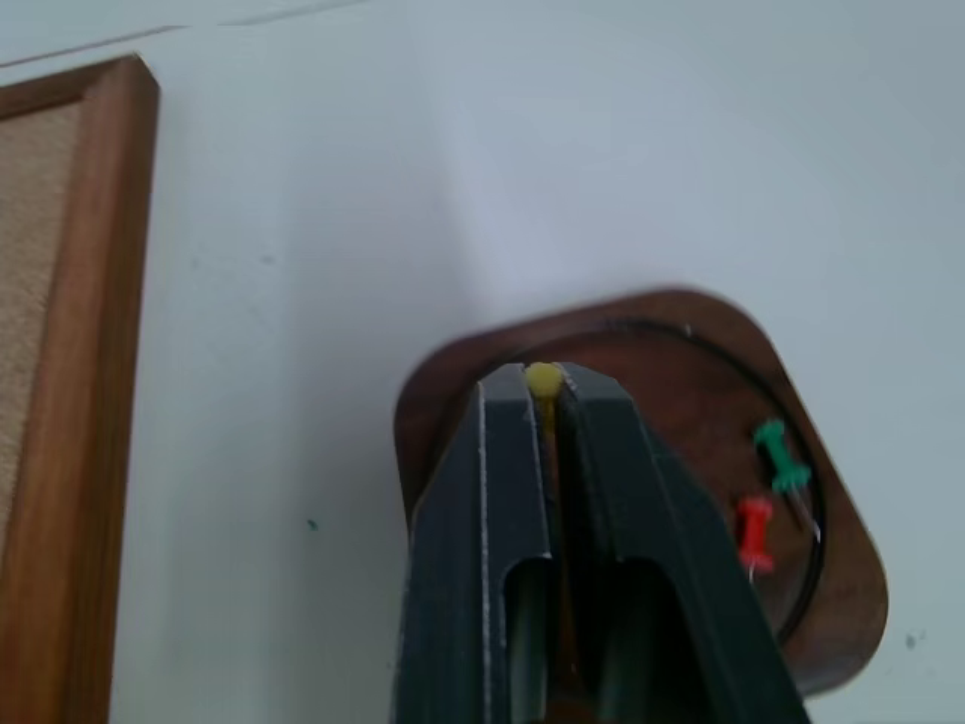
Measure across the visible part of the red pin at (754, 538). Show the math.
Real span ~ 1.6 cm
Edge pixels: (754, 496), (754, 572)
Span in the image = 572 - 496 = 76 px
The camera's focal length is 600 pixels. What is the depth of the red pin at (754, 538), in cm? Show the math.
Distance = focal length * real span / span in the image = 600 * 1.6 / 76 = 12.6 cm
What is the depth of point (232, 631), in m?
0.138
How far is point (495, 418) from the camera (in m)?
0.076
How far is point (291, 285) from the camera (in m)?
0.185
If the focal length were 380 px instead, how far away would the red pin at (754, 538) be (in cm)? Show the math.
Distance = focal length * real span / span in the image = 380 * 1.6 / 76 = 8.0 cm
